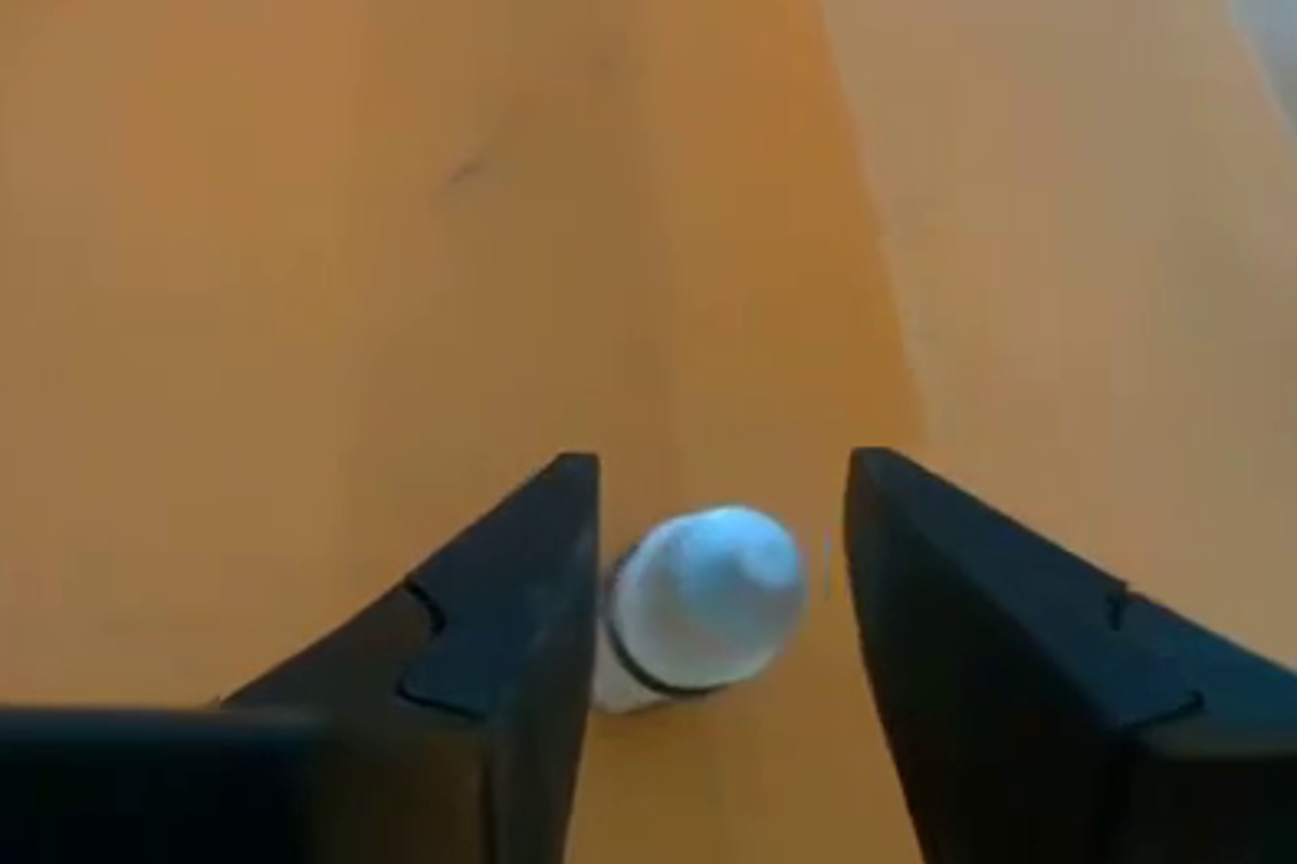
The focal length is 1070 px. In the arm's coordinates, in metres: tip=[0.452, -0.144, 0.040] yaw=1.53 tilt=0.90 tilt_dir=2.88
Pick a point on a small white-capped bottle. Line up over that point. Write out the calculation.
Small white-capped bottle: at (694, 602)
Spot straight below the gripper: (695, 500)
Gap right in the picture: about -0.001 m
Gap up in the picture: about -0.010 m
Picture right, in the arm's axes = (cos(yaw), sin(yaw)) = (cos(1.53), sin(1.53)) = (0.041, 0.999)
Picture up, in the arm's axes = (-sin(yaw), cos(yaw)) = (-0.999, 0.041)
Move = gap right * picture right + gap up * picture up = -0.001 * (0.041, 0.999) + (-0.010) * (-0.999, 0.041) = (0.010, -0.001) m
Target = tip + move = (0.452, -0.144) + (0.010, -0.001) = (0.462, -0.145) m
Distance to move = sqrt(0.010^2 + (-0.001)^2) = 0.010 m
Lined up to begin with (within 0.02 m)? 0.010 < 0.02, so yes
